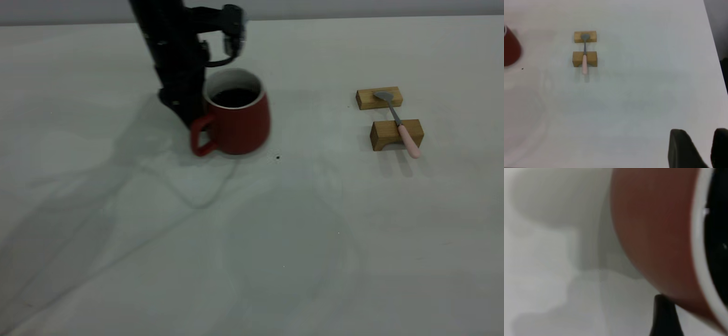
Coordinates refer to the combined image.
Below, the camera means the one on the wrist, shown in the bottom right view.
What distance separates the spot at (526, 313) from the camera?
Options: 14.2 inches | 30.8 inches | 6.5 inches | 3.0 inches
6.5 inches
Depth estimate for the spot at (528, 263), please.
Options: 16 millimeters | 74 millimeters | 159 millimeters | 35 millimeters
159 millimeters
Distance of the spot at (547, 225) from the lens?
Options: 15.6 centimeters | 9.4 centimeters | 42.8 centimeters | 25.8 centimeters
15.6 centimeters
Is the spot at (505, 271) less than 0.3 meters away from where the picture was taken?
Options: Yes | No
Yes
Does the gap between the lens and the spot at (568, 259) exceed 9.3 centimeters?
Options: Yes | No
Yes
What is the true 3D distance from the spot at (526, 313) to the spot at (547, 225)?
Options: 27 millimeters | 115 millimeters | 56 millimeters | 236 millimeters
56 millimeters
